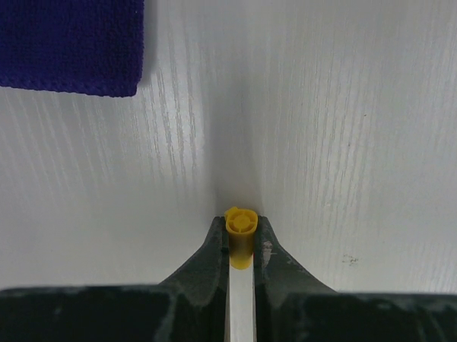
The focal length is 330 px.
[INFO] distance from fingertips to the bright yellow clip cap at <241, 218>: 1.6 centimeters
